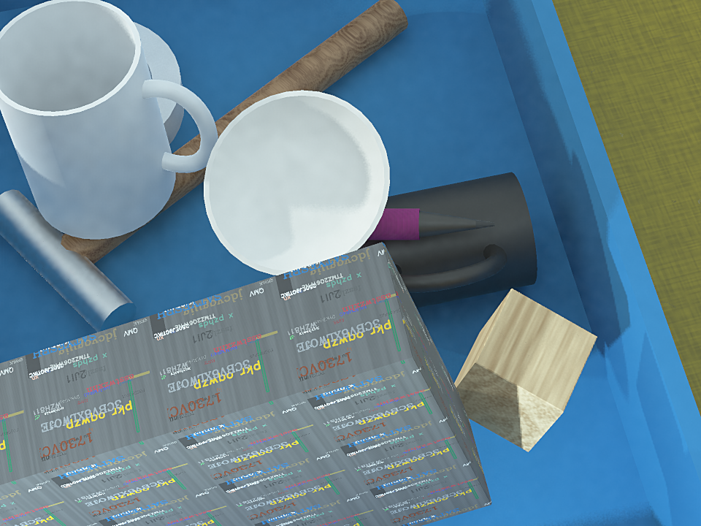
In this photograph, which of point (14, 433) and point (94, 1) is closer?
point (14, 433)

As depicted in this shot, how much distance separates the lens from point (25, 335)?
44.18 inches

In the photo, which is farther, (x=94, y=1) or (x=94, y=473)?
(x=94, y=1)

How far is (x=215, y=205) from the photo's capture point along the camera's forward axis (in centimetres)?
105.2

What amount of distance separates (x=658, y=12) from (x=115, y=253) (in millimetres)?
386

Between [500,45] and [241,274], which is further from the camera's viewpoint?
[500,45]

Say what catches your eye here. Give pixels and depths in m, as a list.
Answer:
- bowl (296, 181): 1.061 m
- block (523, 370): 0.956 m

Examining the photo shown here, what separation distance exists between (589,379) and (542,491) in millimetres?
76

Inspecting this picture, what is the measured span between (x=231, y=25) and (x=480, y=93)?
171 millimetres

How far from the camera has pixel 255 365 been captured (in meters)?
0.817

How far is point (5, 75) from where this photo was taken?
3.538 ft

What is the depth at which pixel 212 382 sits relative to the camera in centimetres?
81.9

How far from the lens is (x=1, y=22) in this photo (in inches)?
49.16

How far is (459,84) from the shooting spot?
1.211 metres

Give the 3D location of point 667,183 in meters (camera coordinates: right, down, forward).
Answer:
(0.194, -0.049, 1.169)

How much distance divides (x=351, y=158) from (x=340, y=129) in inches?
0.66

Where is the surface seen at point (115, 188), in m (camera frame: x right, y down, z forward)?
(-0.134, -0.042, 1.087)

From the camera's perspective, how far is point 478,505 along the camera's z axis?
0.966 meters
